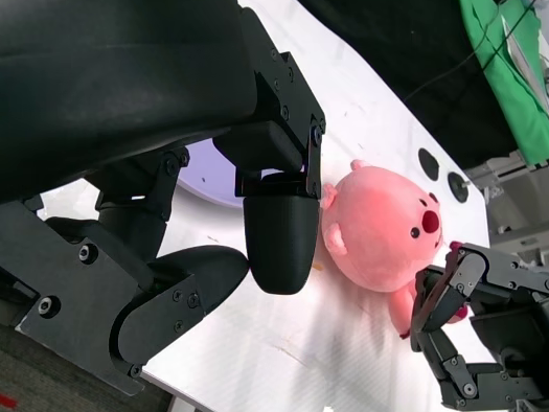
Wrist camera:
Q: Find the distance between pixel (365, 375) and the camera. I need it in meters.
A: 0.402 m
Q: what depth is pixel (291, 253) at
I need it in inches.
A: 5.5 in
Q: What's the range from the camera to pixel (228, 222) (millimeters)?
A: 350 mm
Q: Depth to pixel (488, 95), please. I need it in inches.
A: 35.9 in
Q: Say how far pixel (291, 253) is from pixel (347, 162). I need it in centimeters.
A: 38.9 cm
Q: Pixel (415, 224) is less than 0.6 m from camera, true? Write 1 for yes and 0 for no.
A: 1
